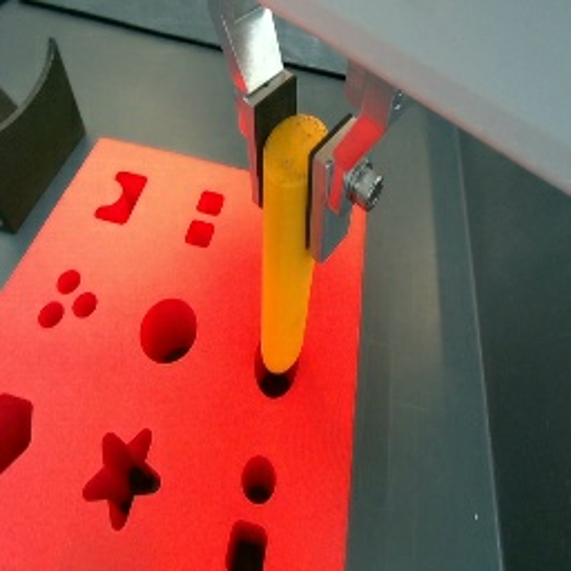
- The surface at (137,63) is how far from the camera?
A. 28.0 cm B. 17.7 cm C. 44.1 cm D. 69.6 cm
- C.
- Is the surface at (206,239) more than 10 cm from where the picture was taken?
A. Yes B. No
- A.
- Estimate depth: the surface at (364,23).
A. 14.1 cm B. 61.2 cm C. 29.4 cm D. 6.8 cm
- D.
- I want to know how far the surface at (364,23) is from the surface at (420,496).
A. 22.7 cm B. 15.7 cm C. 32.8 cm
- A.
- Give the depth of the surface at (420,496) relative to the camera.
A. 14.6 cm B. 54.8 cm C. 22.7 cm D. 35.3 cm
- C.
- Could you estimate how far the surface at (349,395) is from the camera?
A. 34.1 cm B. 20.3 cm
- B.
